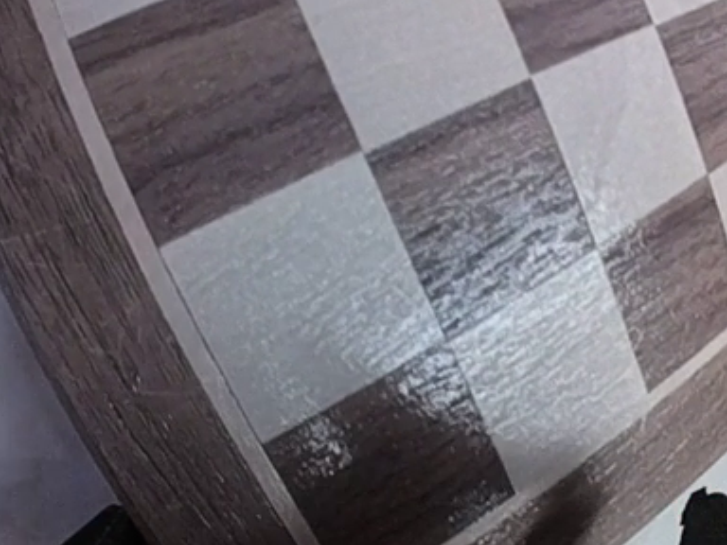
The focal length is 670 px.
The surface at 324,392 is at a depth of 95 millimeters.
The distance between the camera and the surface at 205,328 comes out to 89 millimeters.
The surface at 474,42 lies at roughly 100 millimeters from the camera.
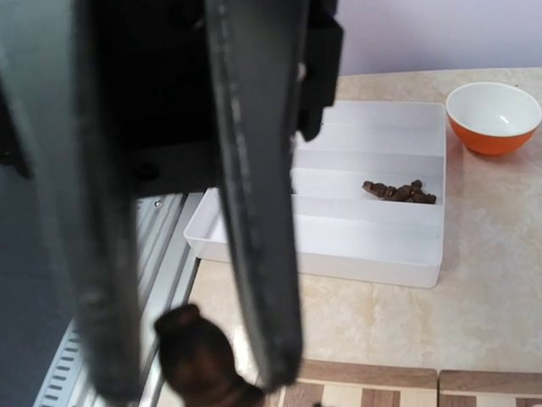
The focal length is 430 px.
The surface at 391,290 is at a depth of 402 millimeters.
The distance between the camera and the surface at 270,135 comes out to 72 millimeters.
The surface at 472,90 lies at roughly 518 millimeters from the camera.
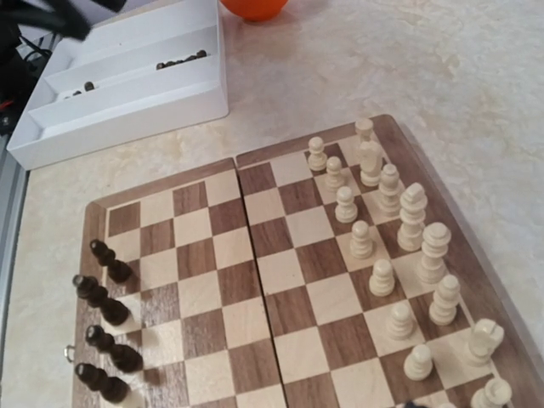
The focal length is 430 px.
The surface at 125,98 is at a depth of 510 millimeters.
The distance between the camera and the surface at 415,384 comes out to 228 millimeters.
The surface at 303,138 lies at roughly 376 millimeters from the camera.
